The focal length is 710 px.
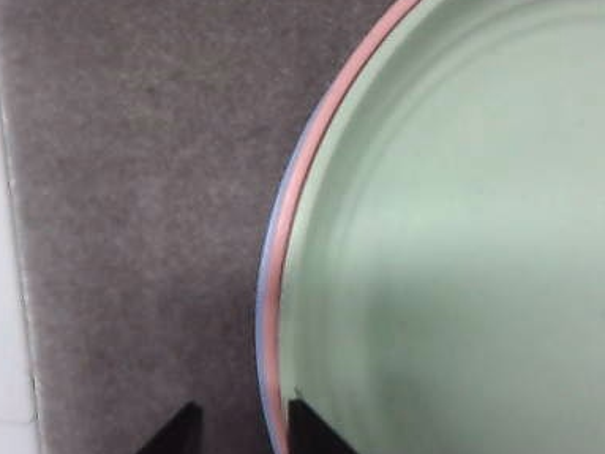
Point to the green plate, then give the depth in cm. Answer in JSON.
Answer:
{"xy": [515, 228], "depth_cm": 19.5}

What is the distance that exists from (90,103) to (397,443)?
0.115 meters

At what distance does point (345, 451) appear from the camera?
99mm

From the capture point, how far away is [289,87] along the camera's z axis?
7.62 inches

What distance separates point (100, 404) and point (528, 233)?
0.400 feet

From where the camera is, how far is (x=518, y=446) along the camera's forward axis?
19.4 cm

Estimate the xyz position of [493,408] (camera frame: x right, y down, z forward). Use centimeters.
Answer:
(5.1, 4.8, 19.3)

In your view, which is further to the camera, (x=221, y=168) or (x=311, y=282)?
(x=221, y=168)

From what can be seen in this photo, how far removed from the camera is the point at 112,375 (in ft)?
0.593

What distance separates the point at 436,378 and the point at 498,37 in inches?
3.43

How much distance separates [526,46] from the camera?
18.7 cm

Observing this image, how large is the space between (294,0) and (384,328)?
9.0cm

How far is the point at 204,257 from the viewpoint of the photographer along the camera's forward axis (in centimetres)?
18.7

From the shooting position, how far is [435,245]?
0.187 metres

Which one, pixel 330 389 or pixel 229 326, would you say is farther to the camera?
pixel 229 326

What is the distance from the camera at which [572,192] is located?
0.200 m

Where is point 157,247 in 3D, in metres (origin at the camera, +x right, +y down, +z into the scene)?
(-0.038, 0.005, 0.184)
